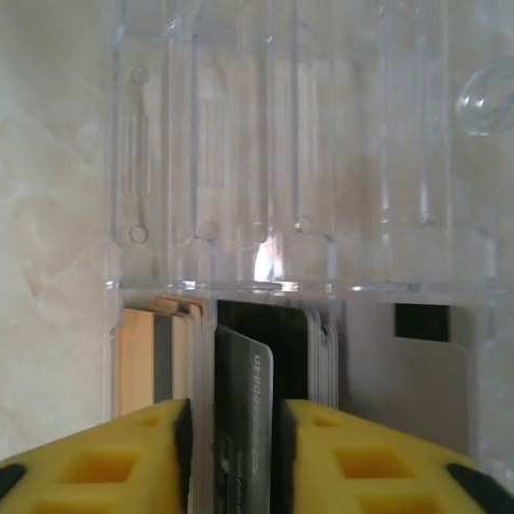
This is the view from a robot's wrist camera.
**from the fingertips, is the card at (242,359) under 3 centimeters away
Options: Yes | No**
Yes

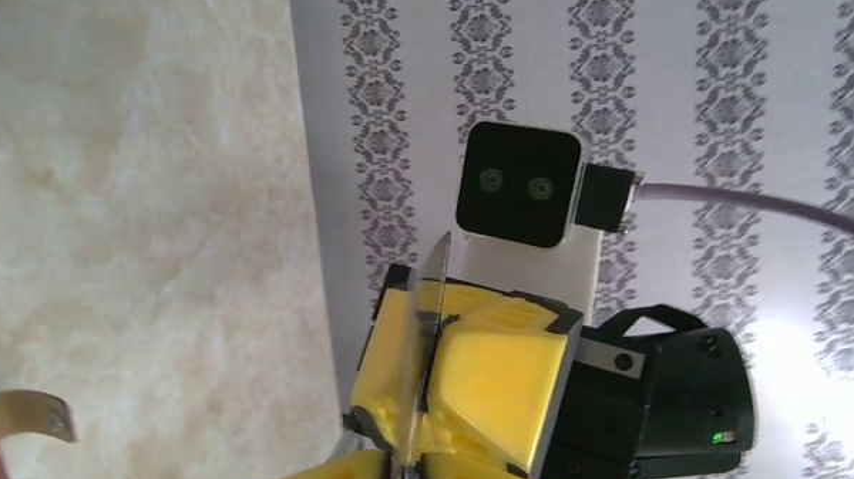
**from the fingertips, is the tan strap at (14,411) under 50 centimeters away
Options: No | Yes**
Yes

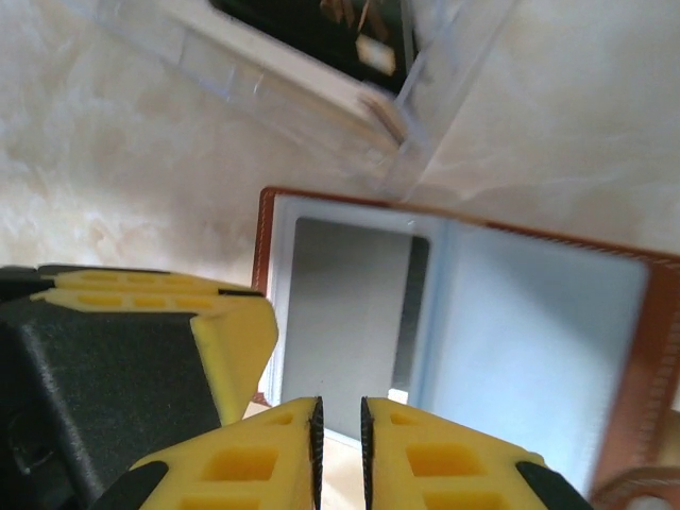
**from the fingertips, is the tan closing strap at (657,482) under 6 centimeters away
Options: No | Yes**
No

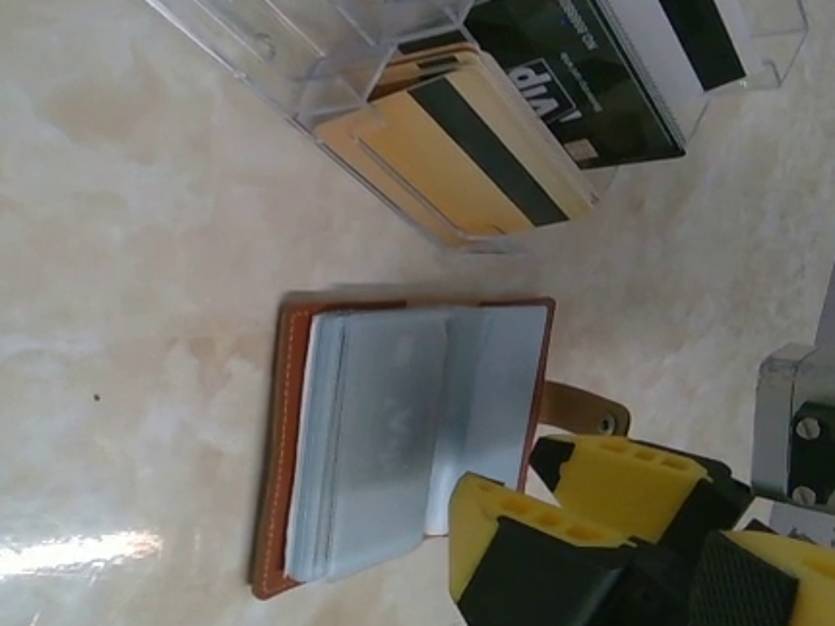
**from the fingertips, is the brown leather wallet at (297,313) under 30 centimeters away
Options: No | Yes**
Yes

